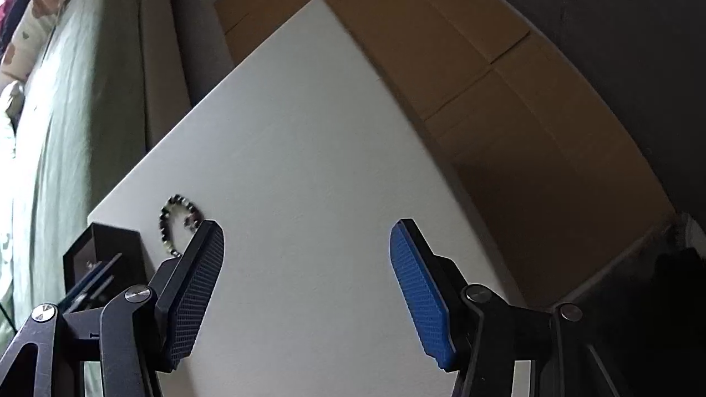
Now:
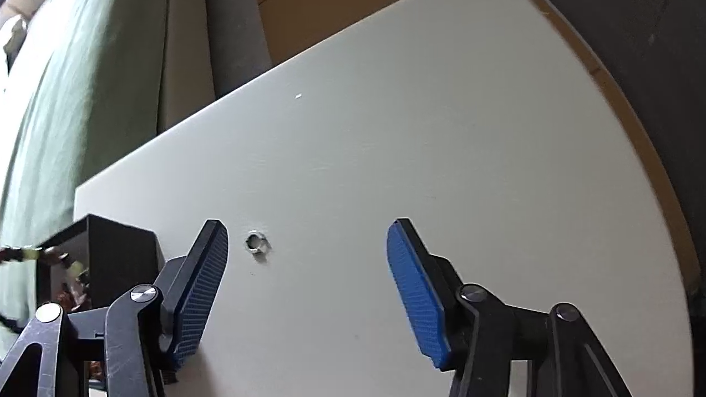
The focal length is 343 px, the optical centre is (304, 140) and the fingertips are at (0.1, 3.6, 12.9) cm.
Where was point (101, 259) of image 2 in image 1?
[107, 264]
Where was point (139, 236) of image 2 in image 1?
[129, 237]
